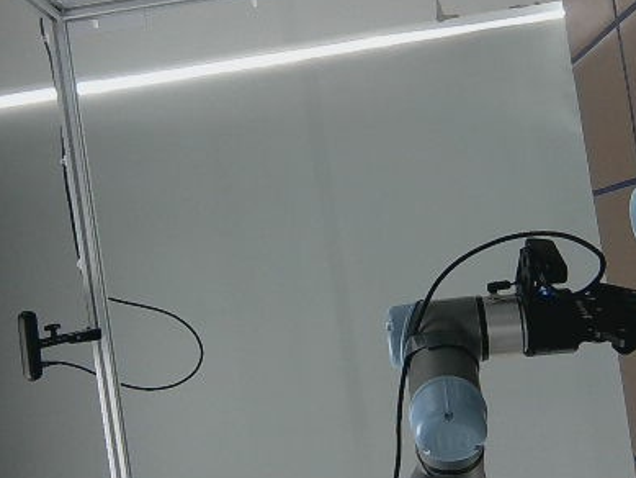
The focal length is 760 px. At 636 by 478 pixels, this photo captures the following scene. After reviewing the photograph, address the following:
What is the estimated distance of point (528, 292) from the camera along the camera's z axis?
32.66 inches

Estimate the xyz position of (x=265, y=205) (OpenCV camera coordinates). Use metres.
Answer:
(-0.177, -0.114, 2.585)

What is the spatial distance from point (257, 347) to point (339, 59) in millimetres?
1010

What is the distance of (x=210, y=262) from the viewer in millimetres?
2605

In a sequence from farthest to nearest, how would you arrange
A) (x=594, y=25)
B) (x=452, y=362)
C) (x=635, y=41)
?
(x=594, y=25) → (x=635, y=41) → (x=452, y=362)

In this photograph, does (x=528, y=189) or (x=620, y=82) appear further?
(x=528, y=189)

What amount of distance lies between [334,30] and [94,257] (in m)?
1.446

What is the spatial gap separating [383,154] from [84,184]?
133.0 centimetres

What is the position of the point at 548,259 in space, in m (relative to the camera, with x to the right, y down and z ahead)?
(0.251, 0.022, 0.821)

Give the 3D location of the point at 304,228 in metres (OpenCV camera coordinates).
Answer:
(-0.044, -0.036, 2.571)

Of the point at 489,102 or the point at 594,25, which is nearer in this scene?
the point at 594,25

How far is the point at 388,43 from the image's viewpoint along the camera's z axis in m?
2.543

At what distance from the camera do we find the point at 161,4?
1.442 m

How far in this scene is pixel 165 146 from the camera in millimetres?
2621

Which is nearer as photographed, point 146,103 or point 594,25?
point 594,25

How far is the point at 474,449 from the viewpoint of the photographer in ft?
2.456

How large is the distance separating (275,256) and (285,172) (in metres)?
0.284

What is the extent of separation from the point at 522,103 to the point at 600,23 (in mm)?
1347

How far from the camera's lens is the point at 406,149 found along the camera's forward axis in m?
2.543

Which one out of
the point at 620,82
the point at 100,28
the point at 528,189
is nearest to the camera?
the point at 620,82

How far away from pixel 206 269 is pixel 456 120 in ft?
3.222

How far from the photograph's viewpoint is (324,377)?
2562 mm

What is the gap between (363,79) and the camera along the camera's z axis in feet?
8.374
